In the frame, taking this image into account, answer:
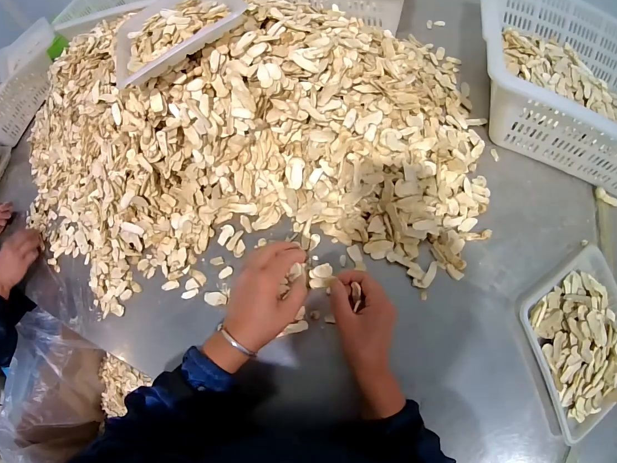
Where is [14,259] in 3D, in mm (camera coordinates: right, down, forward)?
(-621, 70, 520)

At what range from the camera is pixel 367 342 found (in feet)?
1.222

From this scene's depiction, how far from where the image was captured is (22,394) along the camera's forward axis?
545 millimetres

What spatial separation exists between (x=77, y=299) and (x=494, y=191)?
0.784m

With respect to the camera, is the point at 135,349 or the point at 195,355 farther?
the point at 135,349

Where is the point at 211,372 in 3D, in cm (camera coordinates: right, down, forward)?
(-10.4, 16.0, 34.9)

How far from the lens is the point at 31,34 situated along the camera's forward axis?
709 mm

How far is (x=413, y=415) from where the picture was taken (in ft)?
1.198

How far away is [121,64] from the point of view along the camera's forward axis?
15.50 inches

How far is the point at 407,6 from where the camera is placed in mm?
741

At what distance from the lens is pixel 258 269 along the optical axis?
15.09 inches

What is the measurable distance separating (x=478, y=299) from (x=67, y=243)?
77.6cm

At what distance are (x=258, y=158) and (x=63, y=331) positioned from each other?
0.666m

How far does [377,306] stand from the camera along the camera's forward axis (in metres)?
0.390

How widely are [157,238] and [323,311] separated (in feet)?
1.016

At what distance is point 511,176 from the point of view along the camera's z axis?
0.513 metres

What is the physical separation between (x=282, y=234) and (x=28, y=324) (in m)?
0.713

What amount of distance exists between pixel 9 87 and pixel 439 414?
1.420 meters

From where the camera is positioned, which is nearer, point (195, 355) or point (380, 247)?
point (195, 355)

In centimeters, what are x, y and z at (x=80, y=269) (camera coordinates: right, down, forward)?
(-45.2, 8.3, 56.5)
